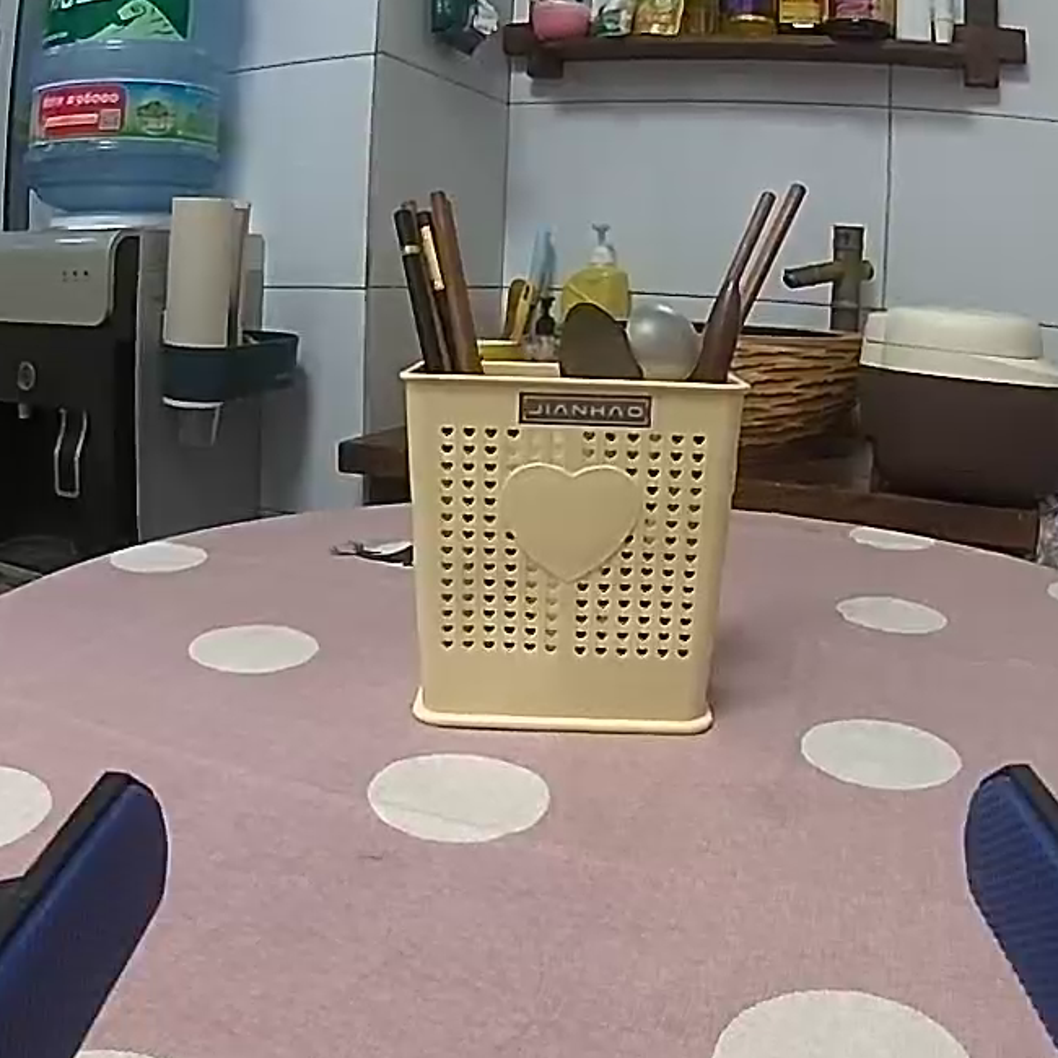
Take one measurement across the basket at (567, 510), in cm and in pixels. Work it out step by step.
Physical size ≈ 13.1 cm
Edges: (413, 541), (724, 554)
Size in the image = sqrt((724 - 413)^2 + (554 - 541)^2) = 311 px
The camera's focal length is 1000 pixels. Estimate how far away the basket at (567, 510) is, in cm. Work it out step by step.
Distance from the camera = focal length * physical size / size in the image = 1000 * 13.1 / 311 = 42.1 cm
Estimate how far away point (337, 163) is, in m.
1.19
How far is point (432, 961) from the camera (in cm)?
27.4
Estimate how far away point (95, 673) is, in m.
0.46
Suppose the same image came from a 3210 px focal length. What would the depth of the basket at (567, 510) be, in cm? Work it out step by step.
Distance from the camera = focal length * physical size / size in the image = 3210 * 13.1 / 311 = 135.2 cm
